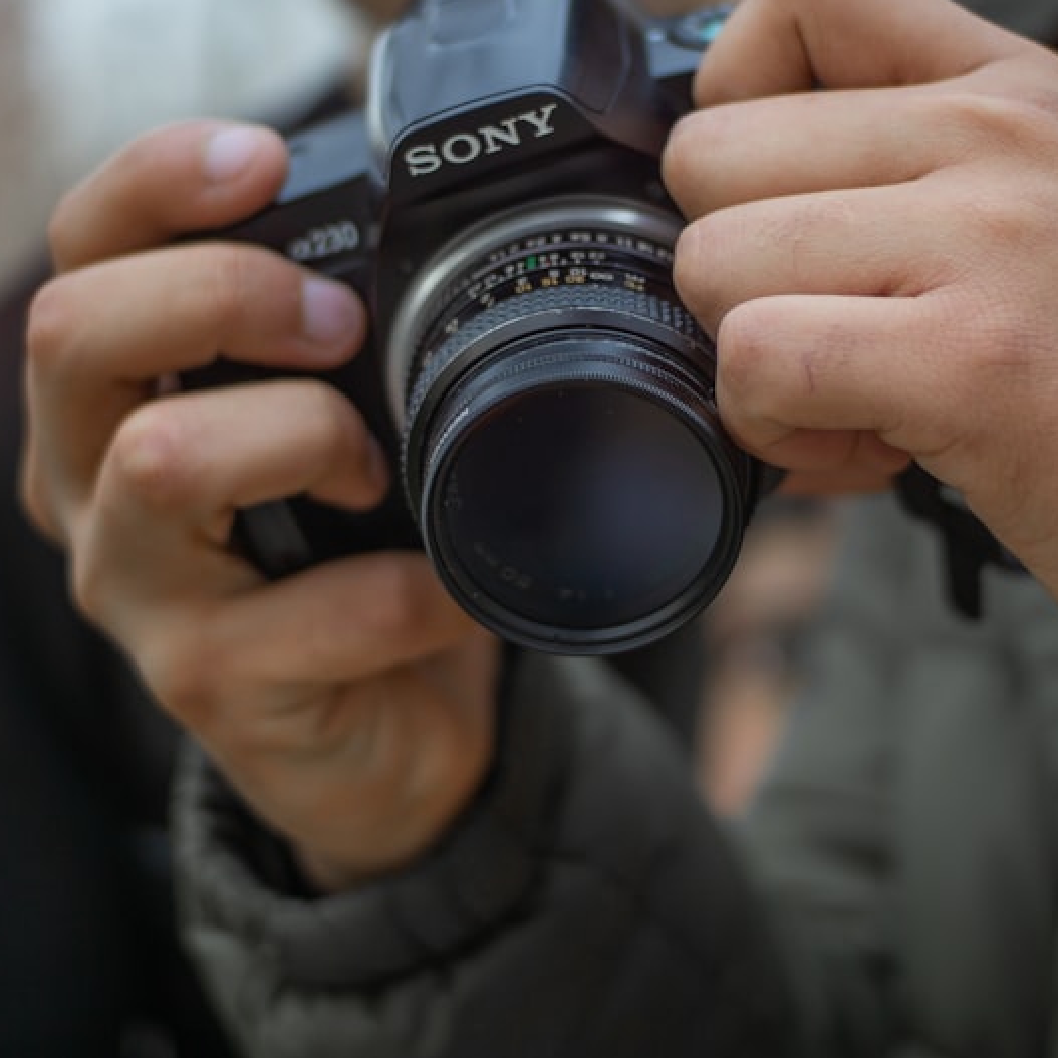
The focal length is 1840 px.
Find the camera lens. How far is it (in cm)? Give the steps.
Pixel: (569, 428)
Edges: (520, 211), (613, 649)
Apparent size = √((613 - 520)² + (649 - 211)²) = 448 px
True size ≈ 7.7 cm
Distance from the camera = focal length · true size / apparent size = 1840 · 7.7 / 448 = 31.6 cm
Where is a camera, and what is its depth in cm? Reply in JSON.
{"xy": [520, 312], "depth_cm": 30.9}
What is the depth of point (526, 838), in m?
0.388
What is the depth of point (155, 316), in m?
0.343
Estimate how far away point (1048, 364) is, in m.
0.272
